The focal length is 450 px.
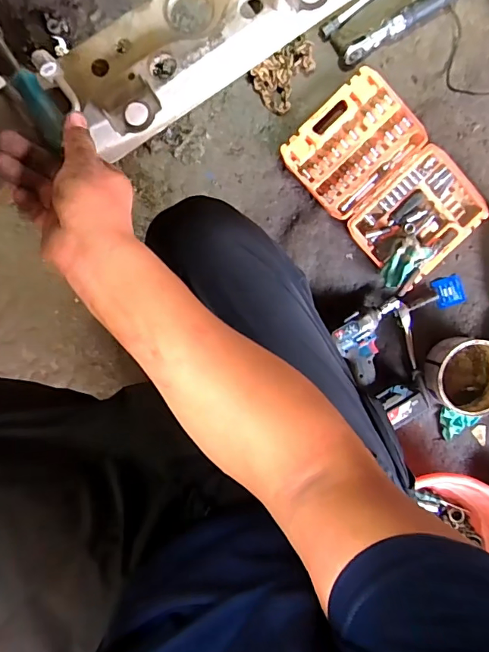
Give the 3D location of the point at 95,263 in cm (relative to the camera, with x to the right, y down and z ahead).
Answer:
(-11.7, -4.8, 37.1)

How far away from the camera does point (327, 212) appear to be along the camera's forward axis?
94.6cm

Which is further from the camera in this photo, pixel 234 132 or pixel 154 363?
pixel 234 132

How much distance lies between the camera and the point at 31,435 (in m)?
0.49

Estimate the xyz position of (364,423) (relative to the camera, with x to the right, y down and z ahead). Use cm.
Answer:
(14.1, 11.5, 51.1)

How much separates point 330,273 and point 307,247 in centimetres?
7.4

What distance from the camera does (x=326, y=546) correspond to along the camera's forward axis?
289mm

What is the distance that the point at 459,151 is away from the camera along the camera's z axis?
94.4 centimetres

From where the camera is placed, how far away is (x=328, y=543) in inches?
11.36

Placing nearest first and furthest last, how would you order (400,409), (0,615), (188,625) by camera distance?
(188,625), (0,615), (400,409)

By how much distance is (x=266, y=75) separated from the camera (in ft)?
3.08

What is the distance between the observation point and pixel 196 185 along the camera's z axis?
0.97m

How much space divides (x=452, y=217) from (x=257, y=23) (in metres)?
0.66

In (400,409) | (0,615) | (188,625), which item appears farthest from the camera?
(400,409)

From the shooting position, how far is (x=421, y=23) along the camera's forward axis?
0.91 m

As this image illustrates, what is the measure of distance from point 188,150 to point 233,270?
574 millimetres

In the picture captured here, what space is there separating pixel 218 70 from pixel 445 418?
821 mm

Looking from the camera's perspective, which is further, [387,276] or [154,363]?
[387,276]

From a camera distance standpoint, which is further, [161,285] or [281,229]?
[281,229]

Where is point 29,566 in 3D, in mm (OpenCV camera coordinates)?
(-210, 238, 446)

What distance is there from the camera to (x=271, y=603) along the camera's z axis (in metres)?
0.30

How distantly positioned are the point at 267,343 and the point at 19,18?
3.050ft

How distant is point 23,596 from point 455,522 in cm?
88.8
